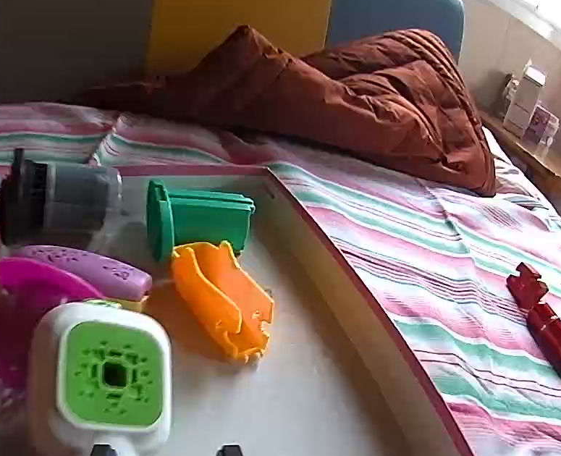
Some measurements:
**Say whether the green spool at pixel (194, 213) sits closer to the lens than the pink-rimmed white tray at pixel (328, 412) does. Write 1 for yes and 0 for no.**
0

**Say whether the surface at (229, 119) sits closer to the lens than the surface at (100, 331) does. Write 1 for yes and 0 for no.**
0

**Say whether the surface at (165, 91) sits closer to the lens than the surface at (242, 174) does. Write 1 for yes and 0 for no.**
0

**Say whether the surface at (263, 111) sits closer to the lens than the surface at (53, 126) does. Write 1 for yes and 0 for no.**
0

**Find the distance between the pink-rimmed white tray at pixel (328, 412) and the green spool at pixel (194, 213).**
13.0 cm

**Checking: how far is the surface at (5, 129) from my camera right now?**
37.5 cm

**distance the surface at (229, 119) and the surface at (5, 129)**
22.8 cm

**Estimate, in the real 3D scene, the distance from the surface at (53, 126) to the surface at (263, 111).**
20.9 cm

